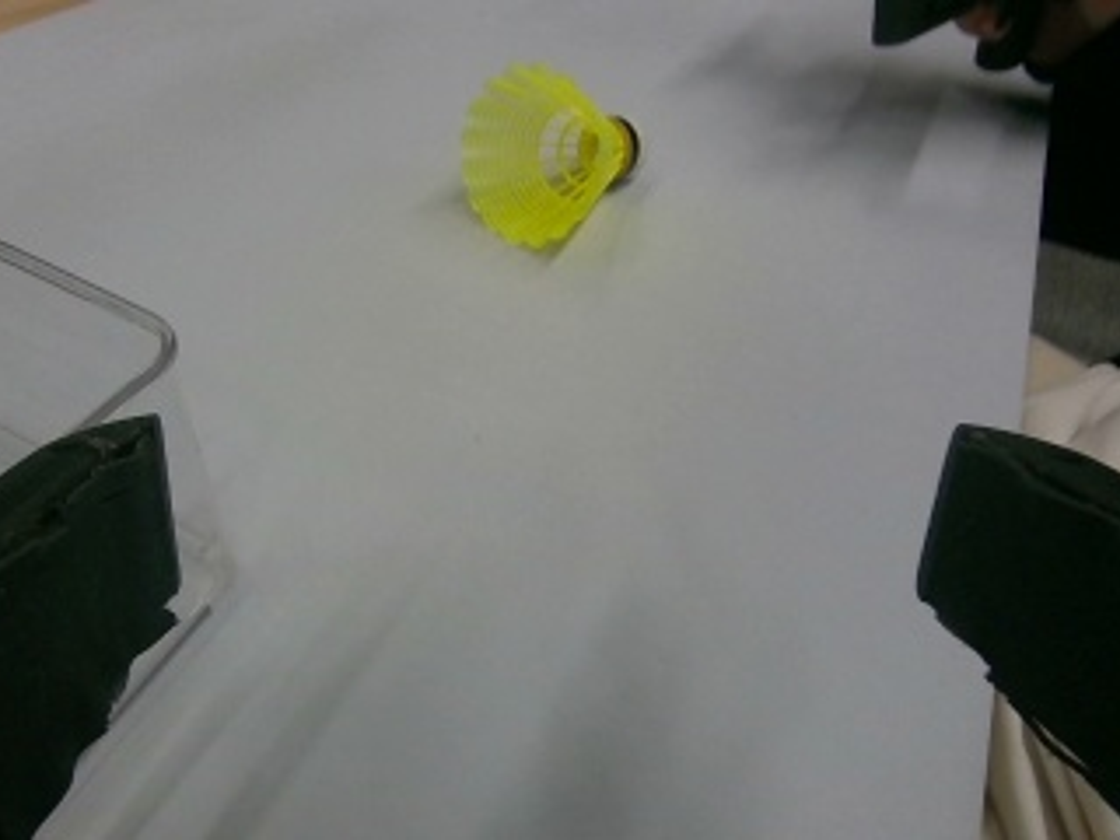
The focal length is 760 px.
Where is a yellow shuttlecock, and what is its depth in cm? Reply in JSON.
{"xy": [551, 148], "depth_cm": 30.0}
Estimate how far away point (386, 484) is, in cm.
21.2
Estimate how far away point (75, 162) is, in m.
0.313
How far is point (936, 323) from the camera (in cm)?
27.9
